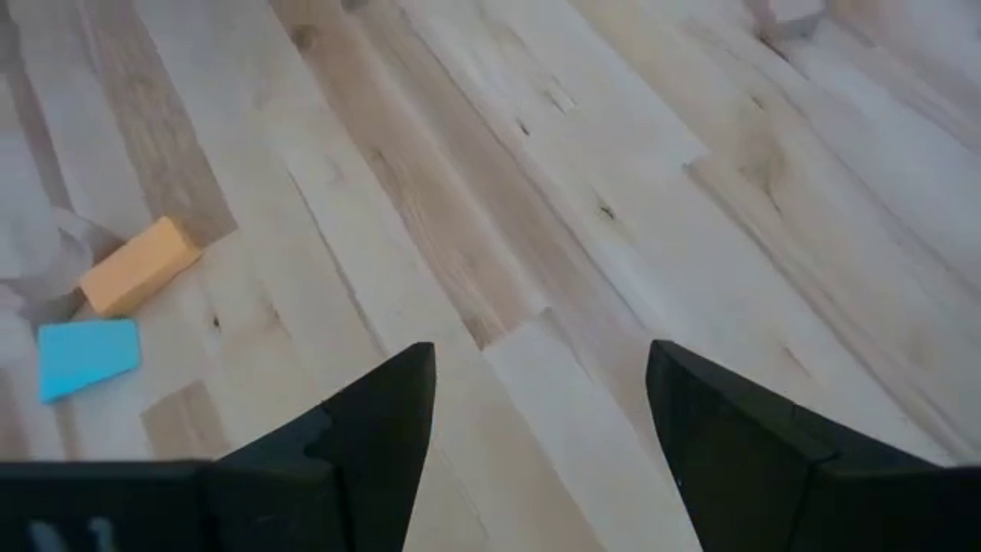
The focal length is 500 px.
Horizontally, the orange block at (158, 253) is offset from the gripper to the left.
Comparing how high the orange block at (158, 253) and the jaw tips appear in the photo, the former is higher.
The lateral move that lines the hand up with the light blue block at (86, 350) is 0.234 metres left.
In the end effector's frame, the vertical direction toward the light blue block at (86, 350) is down.
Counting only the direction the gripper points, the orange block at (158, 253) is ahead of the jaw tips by 0.177 metres.
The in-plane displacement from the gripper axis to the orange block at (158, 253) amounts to 0.207 metres left and 0.030 metres down.
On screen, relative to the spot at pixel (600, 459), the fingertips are higher.
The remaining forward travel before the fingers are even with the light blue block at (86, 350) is 0.141 metres.
